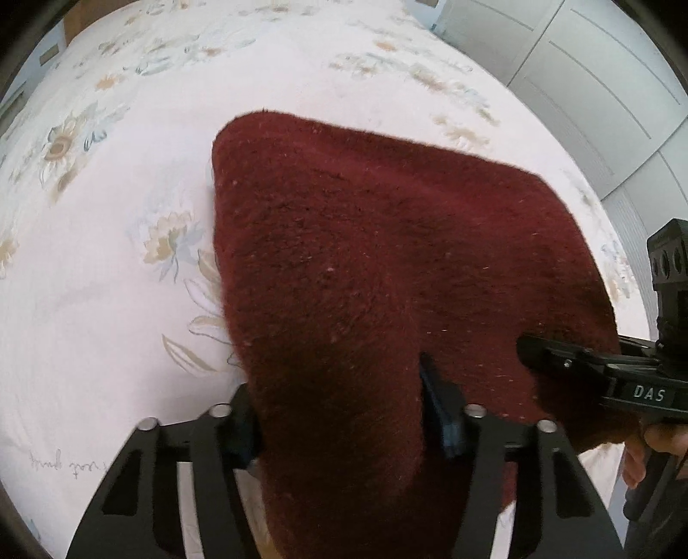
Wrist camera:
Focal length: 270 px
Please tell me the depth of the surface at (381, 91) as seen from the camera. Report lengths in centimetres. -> It's roughly 26.4 cm from the lens.
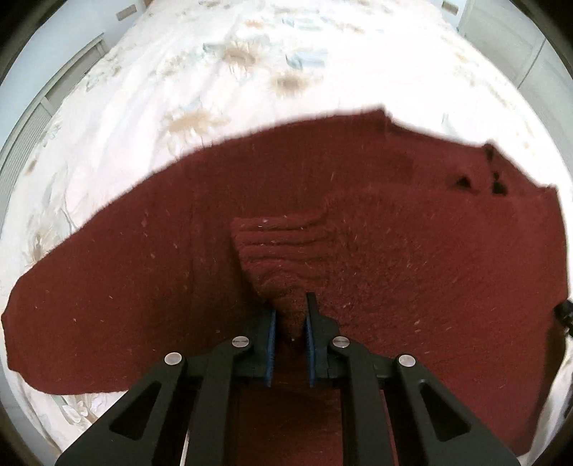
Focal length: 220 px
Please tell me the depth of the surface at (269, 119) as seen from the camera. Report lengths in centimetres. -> It's roughly 18.4 cm from the lens.
